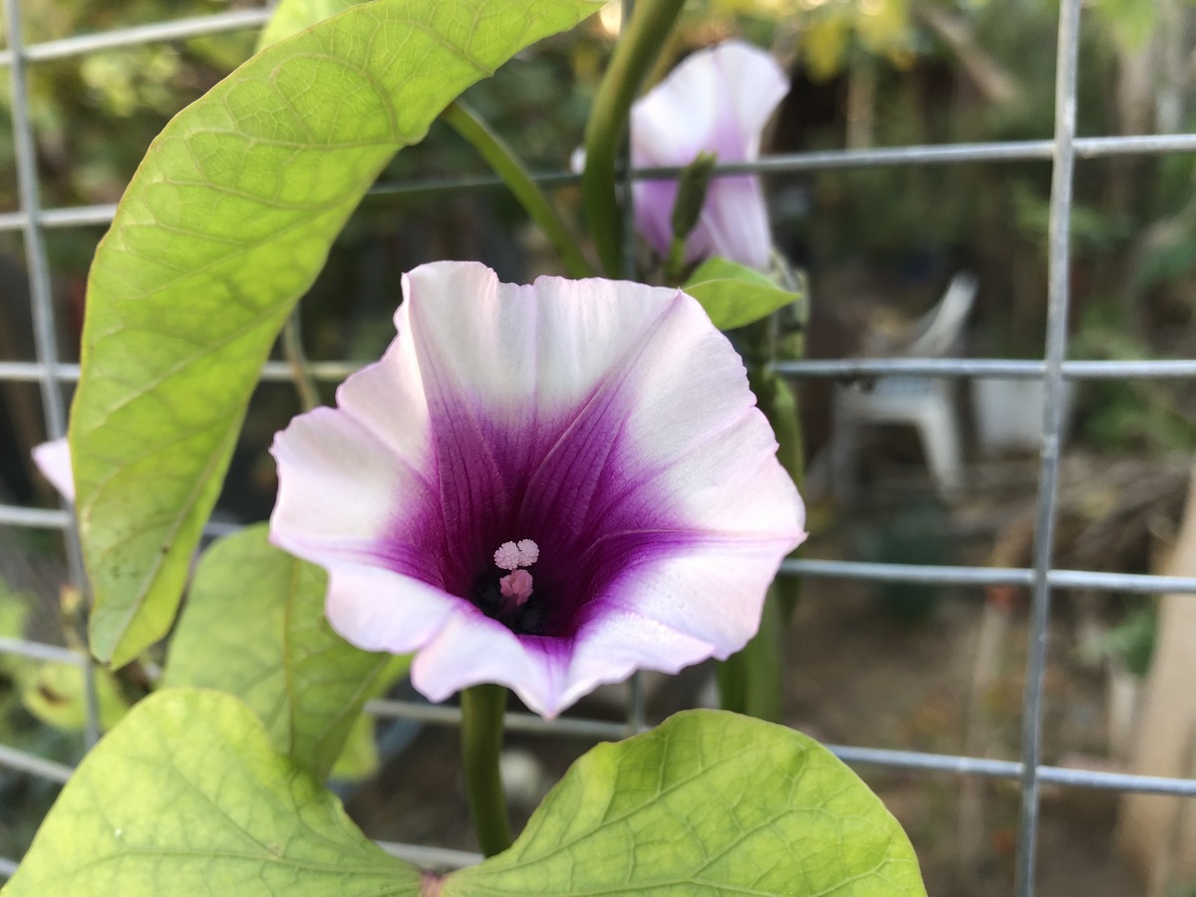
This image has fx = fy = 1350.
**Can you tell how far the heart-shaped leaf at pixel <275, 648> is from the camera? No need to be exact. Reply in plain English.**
Depth: 177 mm.

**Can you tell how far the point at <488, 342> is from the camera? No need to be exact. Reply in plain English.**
Depth: 139 mm.

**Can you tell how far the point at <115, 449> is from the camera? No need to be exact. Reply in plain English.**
Depth: 158 mm.

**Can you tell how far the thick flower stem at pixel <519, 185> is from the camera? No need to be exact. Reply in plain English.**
Depth: 167 mm.

